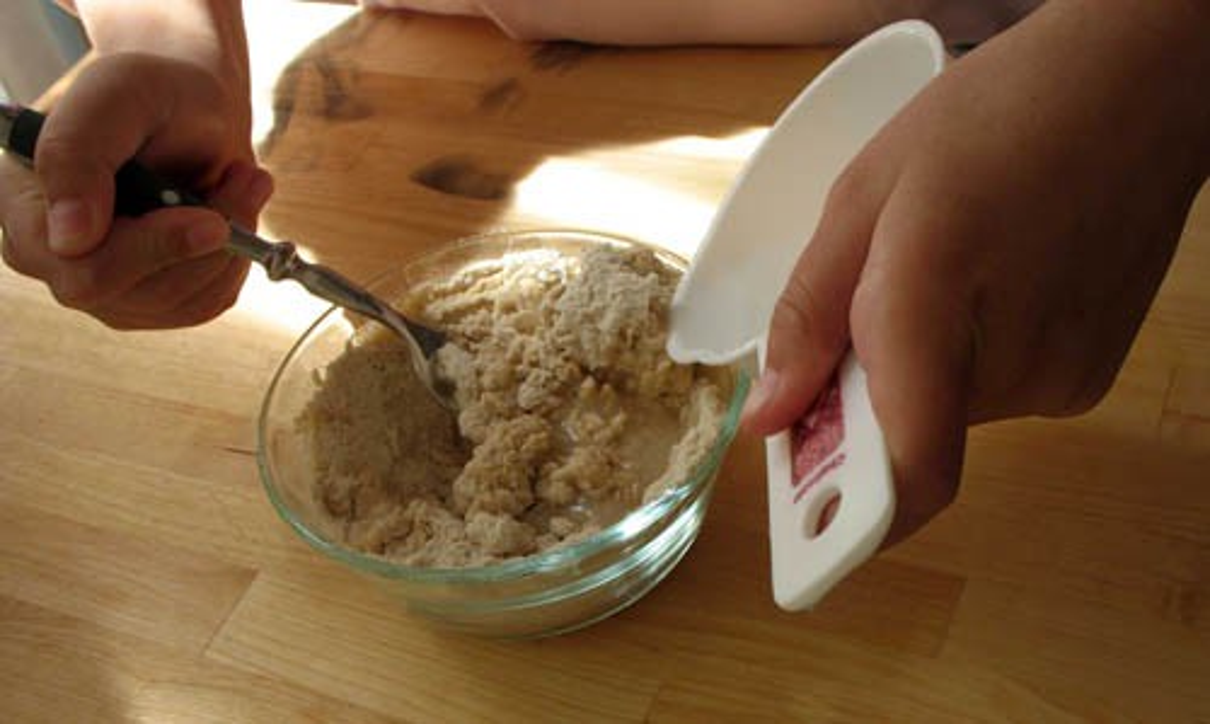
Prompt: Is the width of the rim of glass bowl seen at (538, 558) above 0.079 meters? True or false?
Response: True

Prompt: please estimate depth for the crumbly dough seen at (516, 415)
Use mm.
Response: Around 748 millimeters.

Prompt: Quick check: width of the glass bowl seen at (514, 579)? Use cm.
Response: About 15.3 centimeters.

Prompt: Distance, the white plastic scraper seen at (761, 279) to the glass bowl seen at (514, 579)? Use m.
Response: Somewhere around 0.148 meters.

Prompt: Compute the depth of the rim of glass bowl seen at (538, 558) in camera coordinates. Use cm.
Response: 67.1 centimeters or so.

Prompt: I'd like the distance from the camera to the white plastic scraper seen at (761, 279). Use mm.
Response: About 728 millimeters from the camera.

